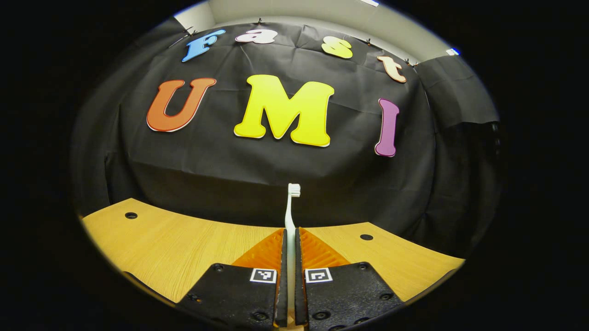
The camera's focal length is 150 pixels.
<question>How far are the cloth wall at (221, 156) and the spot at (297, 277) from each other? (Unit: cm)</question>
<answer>44.6</answer>
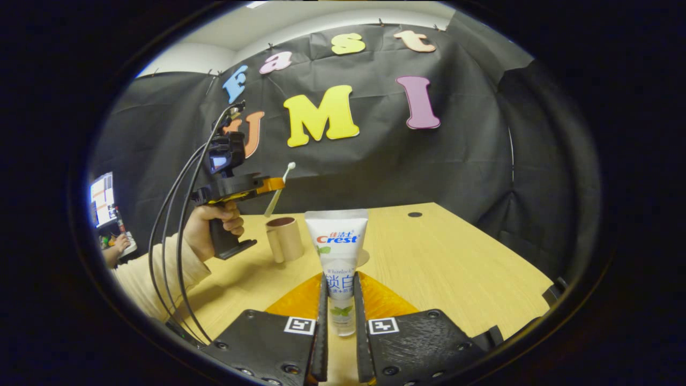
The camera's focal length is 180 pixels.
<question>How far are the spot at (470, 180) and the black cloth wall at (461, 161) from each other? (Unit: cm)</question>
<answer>10.2</answer>
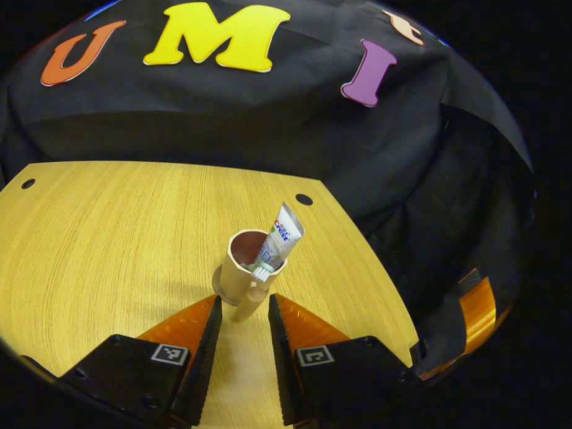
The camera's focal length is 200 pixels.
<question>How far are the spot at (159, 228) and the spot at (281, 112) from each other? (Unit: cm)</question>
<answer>43.0</answer>
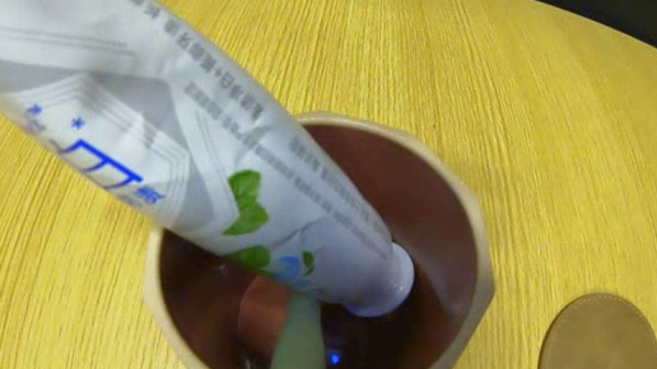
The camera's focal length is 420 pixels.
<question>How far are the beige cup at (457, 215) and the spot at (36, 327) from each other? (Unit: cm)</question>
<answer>21.2</answer>
